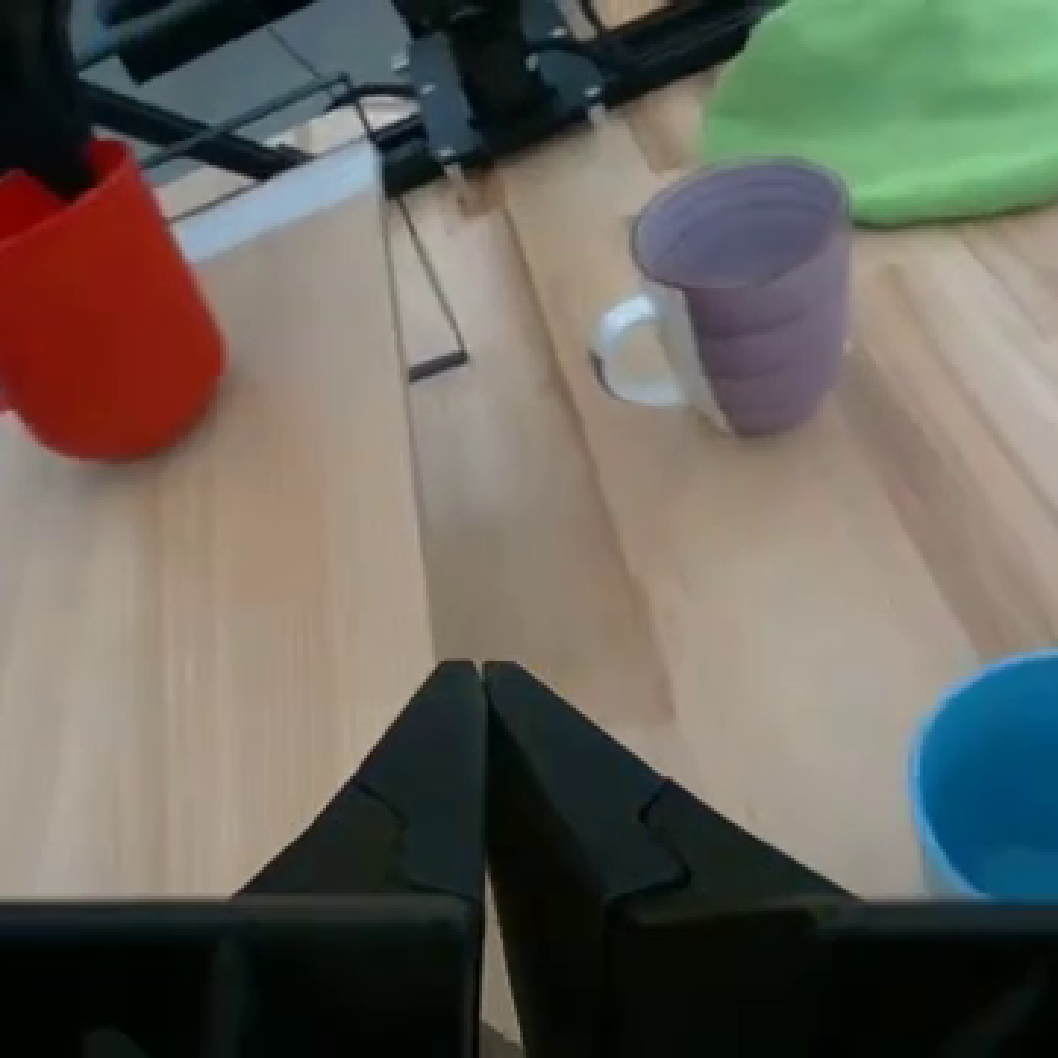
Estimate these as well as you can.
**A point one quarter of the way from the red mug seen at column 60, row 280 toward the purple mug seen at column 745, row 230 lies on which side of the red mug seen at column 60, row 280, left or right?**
right

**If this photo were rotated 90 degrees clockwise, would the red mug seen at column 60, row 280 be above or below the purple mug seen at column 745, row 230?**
above

